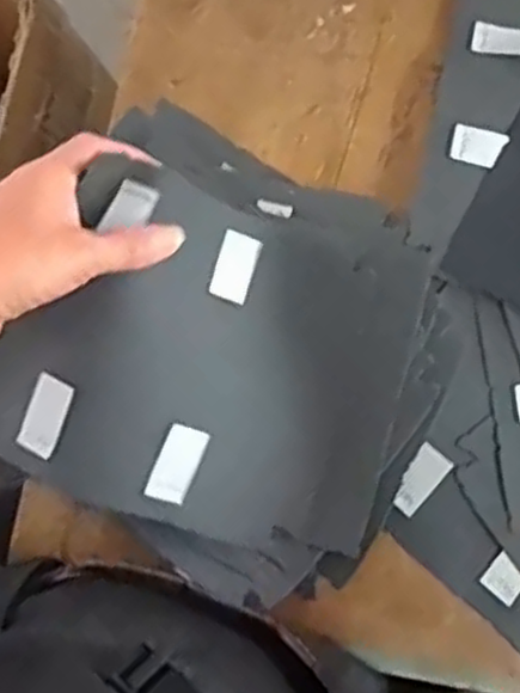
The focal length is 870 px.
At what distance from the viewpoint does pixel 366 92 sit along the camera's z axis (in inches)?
19.55

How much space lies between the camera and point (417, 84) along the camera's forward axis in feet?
1.619

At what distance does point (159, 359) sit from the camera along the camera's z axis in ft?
1.473

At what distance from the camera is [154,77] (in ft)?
1.703

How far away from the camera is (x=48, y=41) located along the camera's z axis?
0.764 metres

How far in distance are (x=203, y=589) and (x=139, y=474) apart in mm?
66

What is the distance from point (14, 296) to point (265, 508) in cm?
17.4

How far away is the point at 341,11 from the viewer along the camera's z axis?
506mm

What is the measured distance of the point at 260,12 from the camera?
51.4 cm

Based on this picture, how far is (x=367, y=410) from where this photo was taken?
1.523 ft

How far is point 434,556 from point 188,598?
5.09 inches

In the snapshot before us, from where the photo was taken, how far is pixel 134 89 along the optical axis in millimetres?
522

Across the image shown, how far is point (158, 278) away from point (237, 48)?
0.530 ft

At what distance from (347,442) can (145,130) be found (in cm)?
22.0

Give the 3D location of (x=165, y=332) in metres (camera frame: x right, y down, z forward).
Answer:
(-0.047, -0.008, 0.453)

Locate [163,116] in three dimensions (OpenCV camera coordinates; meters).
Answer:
(-0.057, -0.138, 0.519)

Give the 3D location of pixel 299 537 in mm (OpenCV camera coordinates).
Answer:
(22, 99, 468)
